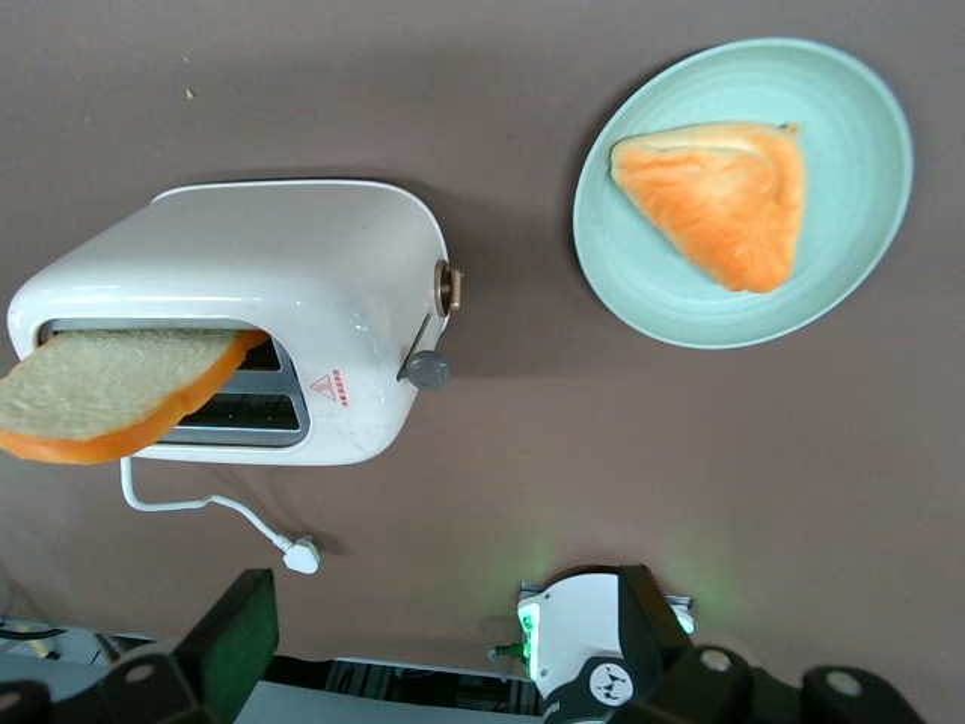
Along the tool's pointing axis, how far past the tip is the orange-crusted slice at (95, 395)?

The fingertips would draw level with the orange-crusted slice at (95, 395) after a forward move of 4.8 inches.

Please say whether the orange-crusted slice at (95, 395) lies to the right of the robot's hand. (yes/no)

no

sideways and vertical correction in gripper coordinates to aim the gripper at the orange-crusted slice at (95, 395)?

The alignment correction needed for the orange-crusted slice at (95, 395) in the end effector's frame is 7.0 inches to the left and 0.9 inches up.

